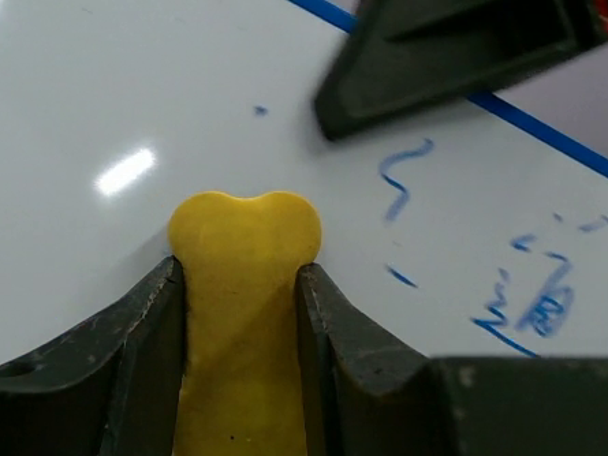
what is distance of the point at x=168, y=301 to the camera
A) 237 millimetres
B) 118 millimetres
B

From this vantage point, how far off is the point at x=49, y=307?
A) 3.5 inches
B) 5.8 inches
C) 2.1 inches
B

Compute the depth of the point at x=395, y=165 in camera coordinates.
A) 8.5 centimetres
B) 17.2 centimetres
B

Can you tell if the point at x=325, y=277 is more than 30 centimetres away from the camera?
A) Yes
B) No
B

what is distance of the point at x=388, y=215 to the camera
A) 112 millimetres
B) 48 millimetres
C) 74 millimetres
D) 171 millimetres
D

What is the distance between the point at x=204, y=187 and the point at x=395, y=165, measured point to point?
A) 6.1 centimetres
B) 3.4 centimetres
A

